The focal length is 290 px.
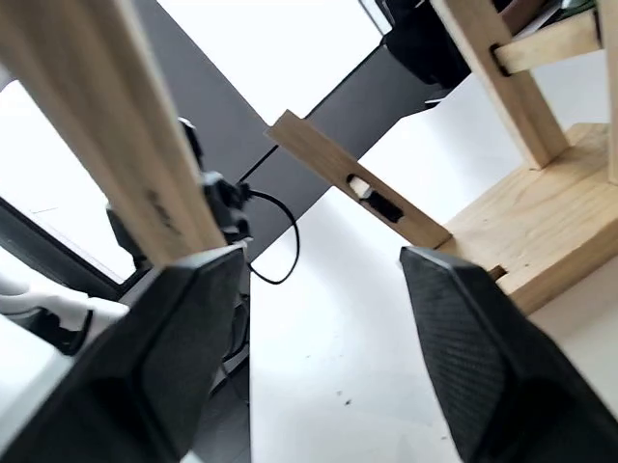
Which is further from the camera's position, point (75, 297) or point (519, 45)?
point (75, 297)

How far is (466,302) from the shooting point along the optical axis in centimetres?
6.2

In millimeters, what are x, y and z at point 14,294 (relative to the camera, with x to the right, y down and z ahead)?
(-300, 49, 292)

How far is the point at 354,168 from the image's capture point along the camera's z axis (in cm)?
28.9

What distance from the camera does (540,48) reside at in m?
0.207

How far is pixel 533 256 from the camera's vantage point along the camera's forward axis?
0.222 meters

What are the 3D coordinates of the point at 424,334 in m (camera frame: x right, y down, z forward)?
(0.033, 0.027, 0.088)

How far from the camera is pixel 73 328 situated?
0.315 m

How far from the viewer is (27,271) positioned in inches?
12.40

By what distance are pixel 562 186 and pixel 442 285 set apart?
263 millimetres

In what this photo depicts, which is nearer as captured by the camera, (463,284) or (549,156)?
(463,284)

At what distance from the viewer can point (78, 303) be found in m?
0.327

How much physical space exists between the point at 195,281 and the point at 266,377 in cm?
39.0

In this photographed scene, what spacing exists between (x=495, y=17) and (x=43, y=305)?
507 millimetres

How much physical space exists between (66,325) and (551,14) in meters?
1.130

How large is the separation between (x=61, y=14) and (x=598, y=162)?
1.209 ft

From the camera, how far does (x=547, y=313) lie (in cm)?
20.9

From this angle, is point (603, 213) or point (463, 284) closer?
point (463, 284)

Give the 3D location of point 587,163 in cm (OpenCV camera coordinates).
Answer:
(23.7, -7.1, 25.0)

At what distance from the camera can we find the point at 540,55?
21.1 centimetres

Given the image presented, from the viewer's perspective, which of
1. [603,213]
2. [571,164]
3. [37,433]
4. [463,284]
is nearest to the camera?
[37,433]

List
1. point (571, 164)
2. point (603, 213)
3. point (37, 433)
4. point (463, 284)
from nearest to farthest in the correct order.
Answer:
point (37, 433), point (463, 284), point (603, 213), point (571, 164)
